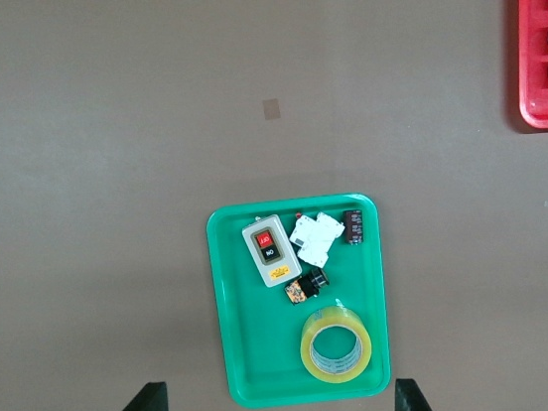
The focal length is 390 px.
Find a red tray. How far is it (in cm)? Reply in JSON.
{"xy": [546, 106], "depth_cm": 59.2}
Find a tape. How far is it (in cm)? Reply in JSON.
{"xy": [341, 369], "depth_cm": 60.9}
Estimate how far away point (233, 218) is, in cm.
60.2
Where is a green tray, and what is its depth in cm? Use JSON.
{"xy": [261, 323], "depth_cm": 63.4}
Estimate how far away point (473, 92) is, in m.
0.591
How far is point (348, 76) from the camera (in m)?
0.584
